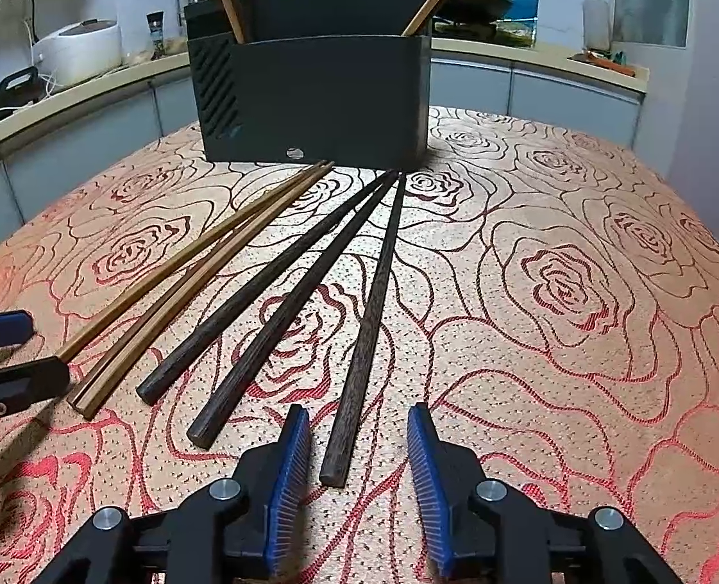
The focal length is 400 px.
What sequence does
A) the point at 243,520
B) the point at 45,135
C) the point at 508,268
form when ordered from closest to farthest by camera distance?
the point at 243,520, the point at 508,268, the point at 45,135

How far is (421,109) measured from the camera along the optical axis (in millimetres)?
299

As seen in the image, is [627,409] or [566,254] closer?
[627,409]

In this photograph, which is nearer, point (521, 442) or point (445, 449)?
point (445, 449)

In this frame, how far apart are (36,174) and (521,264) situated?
82.0cm

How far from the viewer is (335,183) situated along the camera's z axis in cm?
29.5

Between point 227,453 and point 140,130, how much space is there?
0.938 m

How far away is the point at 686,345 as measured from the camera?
15.3cm

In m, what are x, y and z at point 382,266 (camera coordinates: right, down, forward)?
(0.012, -0.013, 0.203)

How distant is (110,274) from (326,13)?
0.270 meters

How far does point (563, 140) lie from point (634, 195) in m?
0.164

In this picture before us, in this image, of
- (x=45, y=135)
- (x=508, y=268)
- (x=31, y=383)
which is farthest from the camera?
(x=45, y=135)

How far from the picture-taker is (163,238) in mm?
238

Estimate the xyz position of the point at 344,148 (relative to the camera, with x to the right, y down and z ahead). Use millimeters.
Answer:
(-13, -121, 317)

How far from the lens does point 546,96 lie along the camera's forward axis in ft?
2.988

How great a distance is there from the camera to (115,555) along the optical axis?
5.0cm

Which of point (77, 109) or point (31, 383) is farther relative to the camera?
point (77, 109)

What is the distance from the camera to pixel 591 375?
0.143m

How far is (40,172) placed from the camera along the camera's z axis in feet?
1.824

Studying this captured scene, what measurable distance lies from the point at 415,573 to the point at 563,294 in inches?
6.06

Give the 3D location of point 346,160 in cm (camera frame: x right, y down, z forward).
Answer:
(-1.1, -11.2, 32.4)

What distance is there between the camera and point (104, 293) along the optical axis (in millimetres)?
192

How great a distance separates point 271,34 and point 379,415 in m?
0.339
